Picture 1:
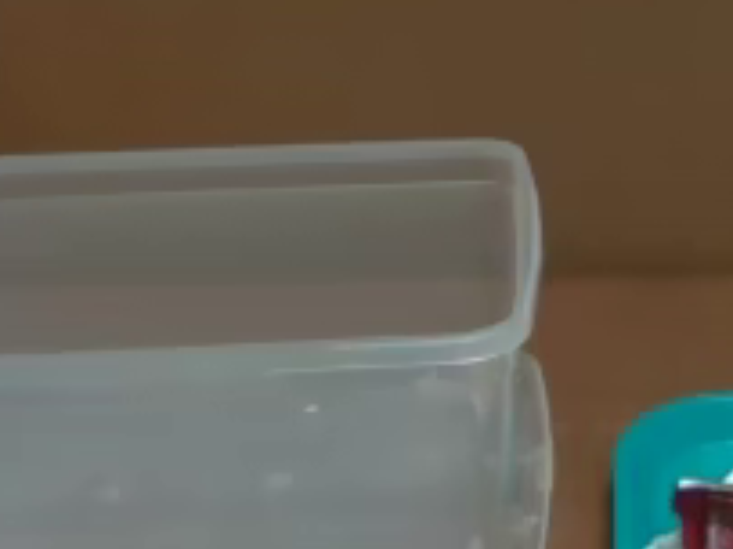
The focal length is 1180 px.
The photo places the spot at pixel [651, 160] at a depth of 23.0 inches.
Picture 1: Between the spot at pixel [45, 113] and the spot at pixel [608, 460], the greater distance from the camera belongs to the spot at pixel [45, 113].
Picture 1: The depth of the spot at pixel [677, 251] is 23.7 inches.
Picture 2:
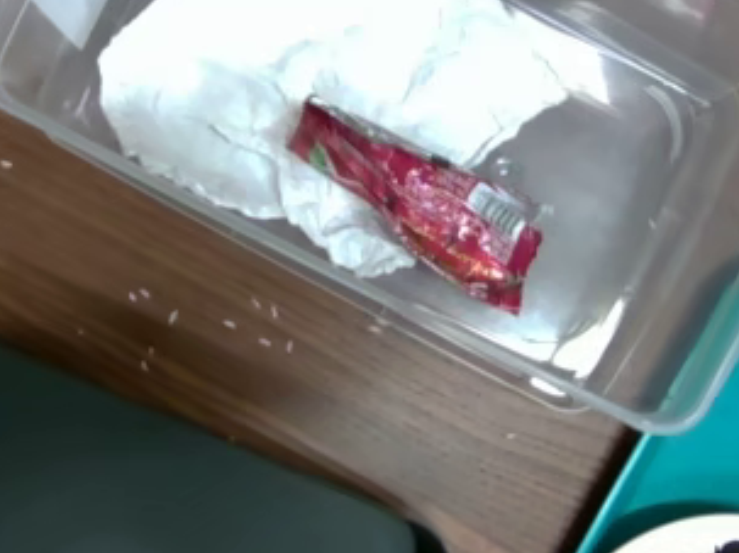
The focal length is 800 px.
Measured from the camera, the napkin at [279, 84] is 14.9 inches away.
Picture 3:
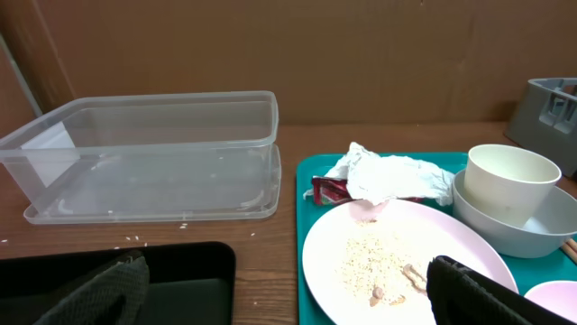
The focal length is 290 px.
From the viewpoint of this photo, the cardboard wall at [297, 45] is 21.0 inches away.
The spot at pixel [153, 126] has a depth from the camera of 19.2 inches.
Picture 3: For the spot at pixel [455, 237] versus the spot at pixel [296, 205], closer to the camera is the spot at pixel [455, 237].
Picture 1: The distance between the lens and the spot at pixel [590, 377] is 20.0 inches.
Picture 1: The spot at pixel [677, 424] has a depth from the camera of 17.3 inches.
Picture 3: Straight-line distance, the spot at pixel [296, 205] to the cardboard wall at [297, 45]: 12.1 inches.
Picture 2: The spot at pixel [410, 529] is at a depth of 15.8 inches.
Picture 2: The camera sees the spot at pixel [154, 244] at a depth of 15.7 inches.
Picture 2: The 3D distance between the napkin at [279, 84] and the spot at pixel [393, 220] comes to 3.4 inches.
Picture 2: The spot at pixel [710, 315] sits 13.2 inches from the camera.
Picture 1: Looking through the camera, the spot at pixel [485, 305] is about 19.6 inches away.
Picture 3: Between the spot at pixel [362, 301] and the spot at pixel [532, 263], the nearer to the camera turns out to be the spot at pixel [362, 301].
